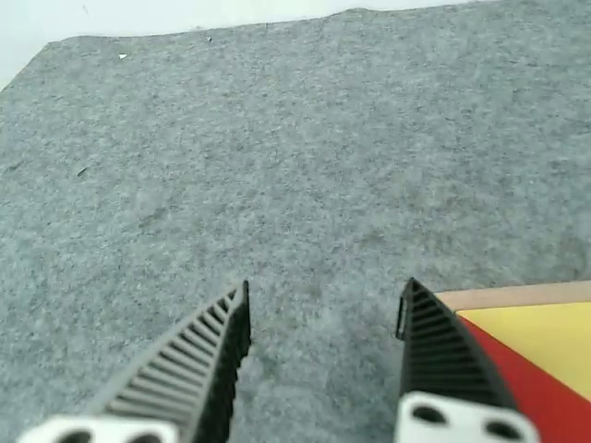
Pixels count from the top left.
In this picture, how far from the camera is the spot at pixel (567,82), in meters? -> The camera is 0.253 m from the spot at pixel (567,82).
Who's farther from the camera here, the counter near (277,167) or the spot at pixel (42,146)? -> The spot at pixel (42,146) lies farther out.
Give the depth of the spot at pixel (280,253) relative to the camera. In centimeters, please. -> About 21.8 cm.
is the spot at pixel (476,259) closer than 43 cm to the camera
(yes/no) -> yes
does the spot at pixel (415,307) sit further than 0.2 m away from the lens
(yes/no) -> no
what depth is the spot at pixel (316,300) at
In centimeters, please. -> 19.7 cm.
